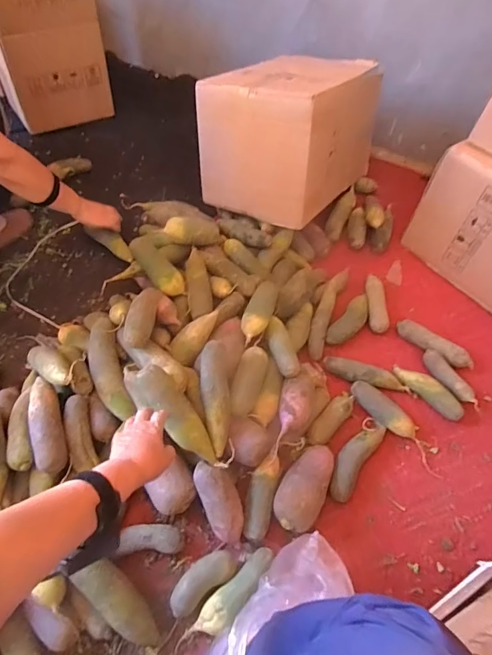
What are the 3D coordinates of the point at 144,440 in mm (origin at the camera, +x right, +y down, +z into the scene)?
(-132, 145, 537)

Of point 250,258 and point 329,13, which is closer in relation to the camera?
point 250,258

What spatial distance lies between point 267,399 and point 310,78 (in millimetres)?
723

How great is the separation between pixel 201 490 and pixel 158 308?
1.163 ft

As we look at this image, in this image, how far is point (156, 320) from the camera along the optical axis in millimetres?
824

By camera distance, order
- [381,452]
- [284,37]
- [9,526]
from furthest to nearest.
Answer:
[284,37] > [381,452] > [9,526]

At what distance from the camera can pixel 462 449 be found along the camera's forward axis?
0.888 metres

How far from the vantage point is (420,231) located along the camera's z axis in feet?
3.674

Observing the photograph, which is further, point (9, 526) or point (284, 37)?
point (284, 37)

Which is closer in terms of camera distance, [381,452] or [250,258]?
[381,452]

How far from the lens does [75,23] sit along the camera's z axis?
1.196 m

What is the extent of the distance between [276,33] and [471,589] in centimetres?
155.2

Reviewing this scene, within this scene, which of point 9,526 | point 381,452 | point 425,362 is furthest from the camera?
point 425,362

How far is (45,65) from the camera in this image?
1212 millimetres

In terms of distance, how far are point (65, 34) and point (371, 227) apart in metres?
1.103

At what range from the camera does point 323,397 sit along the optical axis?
0.890m

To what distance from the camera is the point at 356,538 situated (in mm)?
780

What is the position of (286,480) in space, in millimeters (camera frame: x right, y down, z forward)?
(72, 276, 771)

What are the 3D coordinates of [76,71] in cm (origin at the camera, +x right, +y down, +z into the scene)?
(-55.4, -83.8, 128.0)

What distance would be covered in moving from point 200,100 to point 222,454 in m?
0.783

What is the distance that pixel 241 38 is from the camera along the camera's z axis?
138.3 centimetres

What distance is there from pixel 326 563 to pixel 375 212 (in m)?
0.864

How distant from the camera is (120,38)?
1.496 meters
